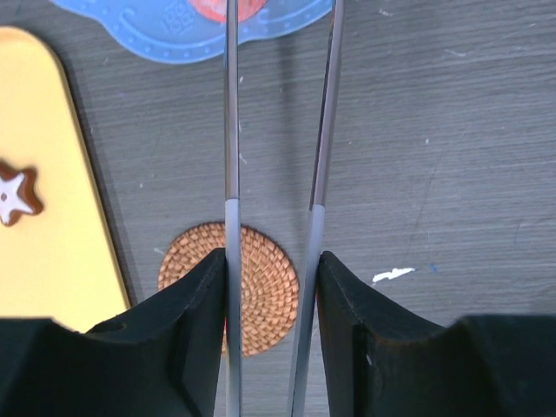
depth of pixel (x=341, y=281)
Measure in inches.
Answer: 4.2 in
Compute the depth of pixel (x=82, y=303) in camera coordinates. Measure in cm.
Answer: 29.7 cm
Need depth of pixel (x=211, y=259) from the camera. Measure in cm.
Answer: 13.0 cm
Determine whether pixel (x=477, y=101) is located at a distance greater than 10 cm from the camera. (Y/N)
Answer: Y
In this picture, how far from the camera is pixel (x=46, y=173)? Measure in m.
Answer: 0.273 m
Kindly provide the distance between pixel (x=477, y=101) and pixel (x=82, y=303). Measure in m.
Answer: 0.318 m
